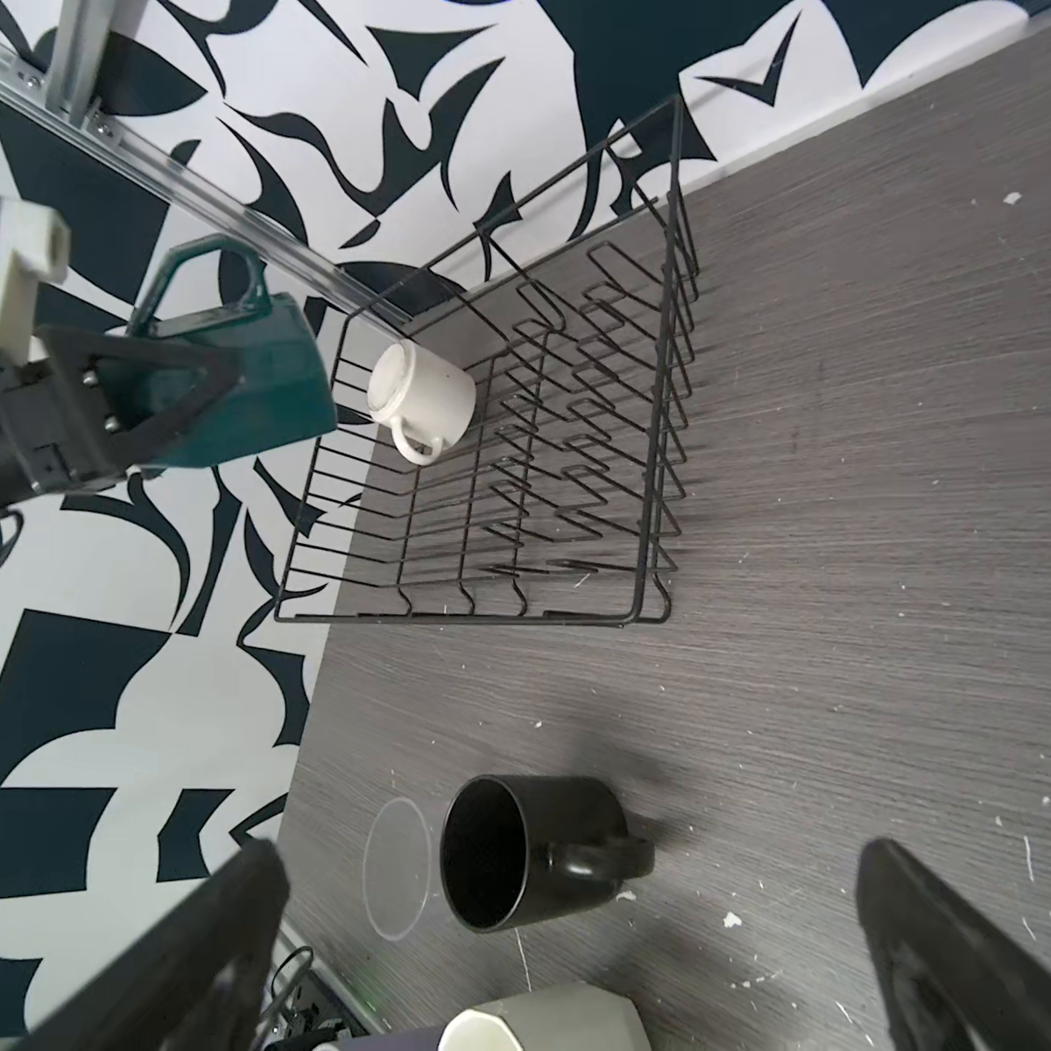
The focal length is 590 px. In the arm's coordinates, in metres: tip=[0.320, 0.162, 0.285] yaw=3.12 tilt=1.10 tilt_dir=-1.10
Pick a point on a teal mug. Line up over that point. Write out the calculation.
Teal mug: at (270, 401)
Spot straight below the gripper: (986, 844)
Gap right in the picture ~ -0.249 m
Gap up in the picture ~ 0.209 m
Picture right, in the arm's axes = (cos(yaw), sin(yaw)) = (cos(3.12), sin(3.12)) = (-1.000, 0.022)
Picture up, in the arm's axes = (-sin(yaw), cos(yaw)) = (-0.022, -1.000)
Move = gap right * picture right + gap up * picture up = -0.249 * (-1.000, 0.022) + 0.209 * (-0.022, -1.000) = (0.244, -0.214) m
Goal = tip + move = (0.320, 0.162) + (0.244, -0.214) = (0.564, -0.052) m
Length of the move = sqrt(0.244**2 + (-0.214)**2) = 0.325 m
Lined up to begin with (within 0.02 m)? 0.325 >= 0.02, so no
